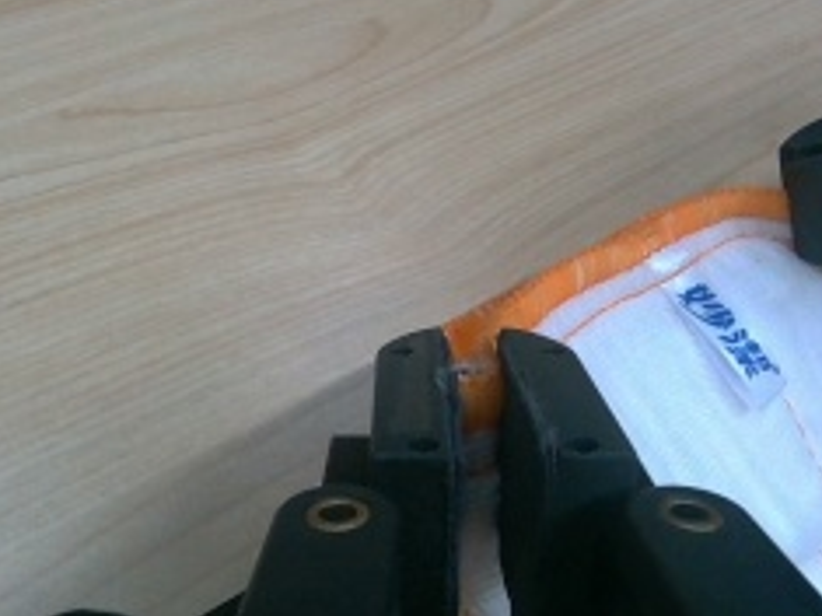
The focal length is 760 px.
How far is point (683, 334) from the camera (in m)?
0.125
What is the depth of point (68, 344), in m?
0.157
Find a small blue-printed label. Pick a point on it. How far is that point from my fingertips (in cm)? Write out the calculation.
Where the fingertips would meet: at (463, 422), depth ≈ 11.4 cm
Small blue-printed label: at (757, 376), depth ≈ 12.8 cm
Ahead = object depth − fingertip depth = 12.8 − 11.4 = 1.4 cm
Right of the fingertips ≈ 5.1 cm
Down from the fingertips ≈ -0.7 cm
Distance = √(ahead² + right² + down²) = √(1.4² + 5.1² + (-0.7)²) = 5.3 cm
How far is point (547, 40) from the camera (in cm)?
24.4
